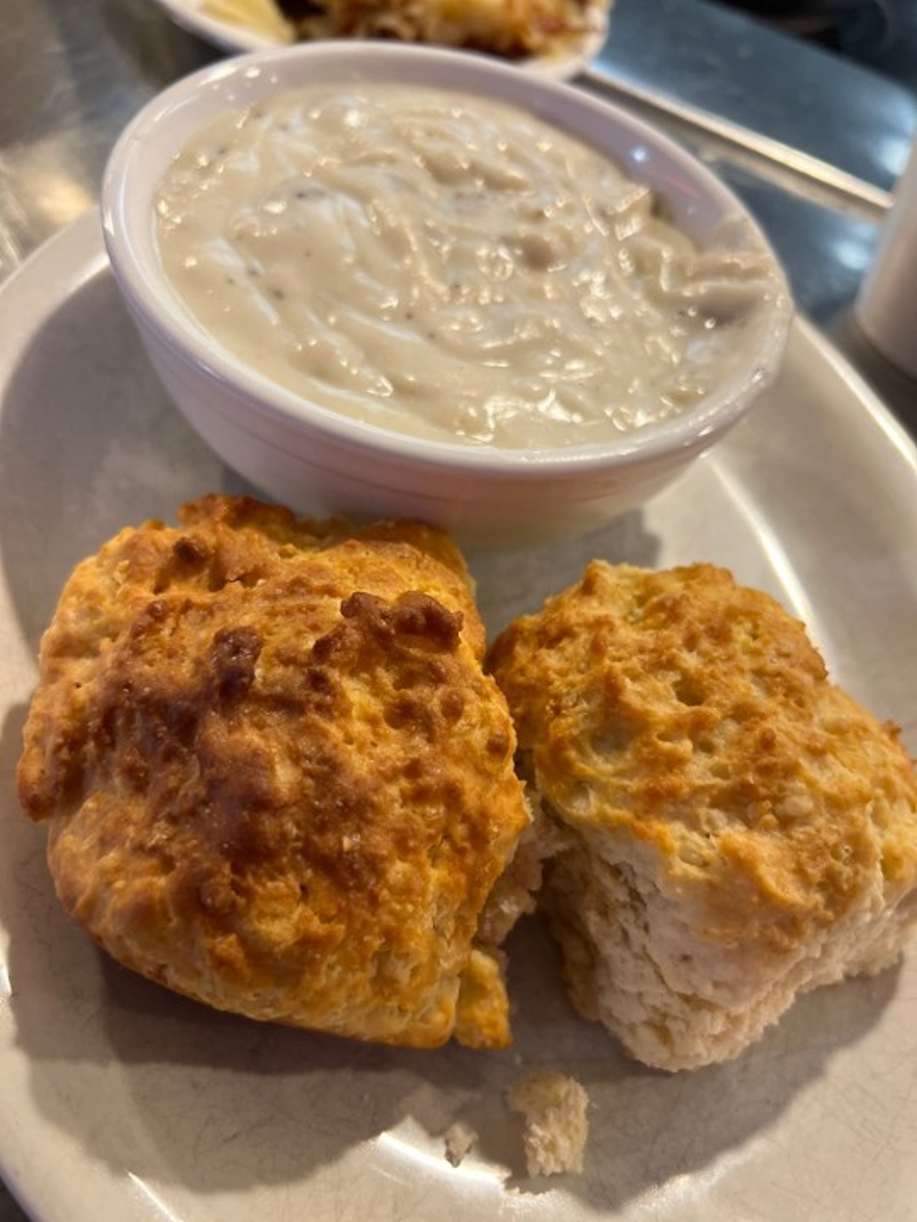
Estimate the actual length of the creamy white gravy. (Unit: centimetres) Leave out the unit.
11.4
For a two-finger grasp, how wide is the golden brown biscuit @ (279, 771) (centimetres)? Leave out the unit.
7.2
What's the white ceramic bowl's width (centimetres)? Leave out the unit.
11.3
Length of the bowl rim (longest side) (centimetres)? Leave out the unit.
12.2
Give me the depth of the golden brown biscuit @ (279, 771). (Unit: centimetres) Leave out the unit.
25.0
What's the camera depth reading for the white ceramic bowl (centimetres)? Leave out the unit.
28.4
